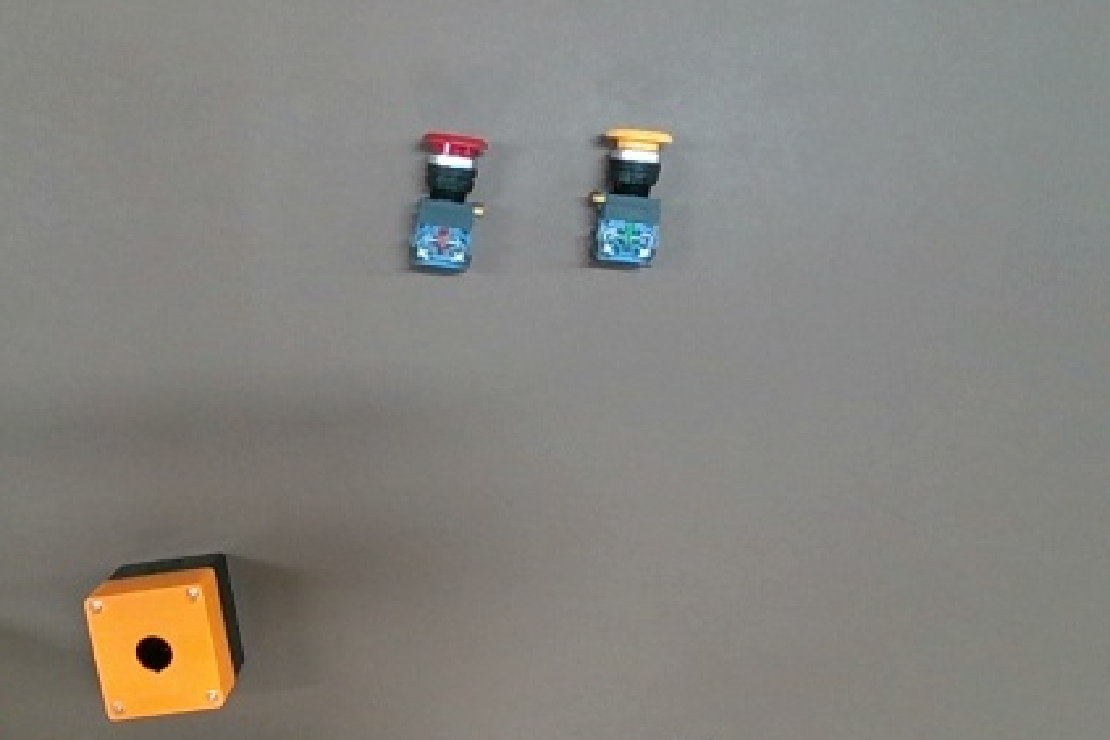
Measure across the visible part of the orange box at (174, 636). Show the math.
True size ≈ 8.7 cm
Opposite edges: (93, 650), (238, 626)
Size in pixels = √((238 − 93)² + (650 − 626)²) = 147 px
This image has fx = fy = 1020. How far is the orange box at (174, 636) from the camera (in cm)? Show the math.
Distance = focal length × true size / size in pixels = 1020 × 8.7 / 147 = 60.4 cm
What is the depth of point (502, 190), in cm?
61.5
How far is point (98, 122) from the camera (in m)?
0.61
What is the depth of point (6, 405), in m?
0.64
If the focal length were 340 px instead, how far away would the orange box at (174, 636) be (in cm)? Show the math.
Distance = focal length × true size / size in pixels = 340 × 8.7 / 147 = 20.1 cm
